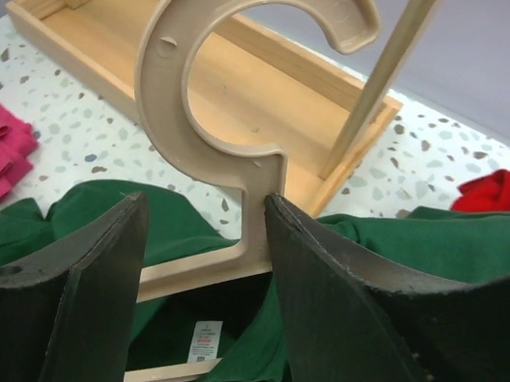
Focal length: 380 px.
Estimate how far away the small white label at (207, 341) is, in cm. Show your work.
True size ~ 2.0 cm
Opposite edges: (192, 339), (218, 344)
Size in the image = sqrt((218 - 192)**2 + (344 - 339)**2) = 26 px
Depth = focal length * true size / size in the image = 380 * 2.0 / 26 = 29.2 cm
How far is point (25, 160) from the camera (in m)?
0.481
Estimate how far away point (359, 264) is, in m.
0.078
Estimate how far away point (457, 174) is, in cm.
50.6
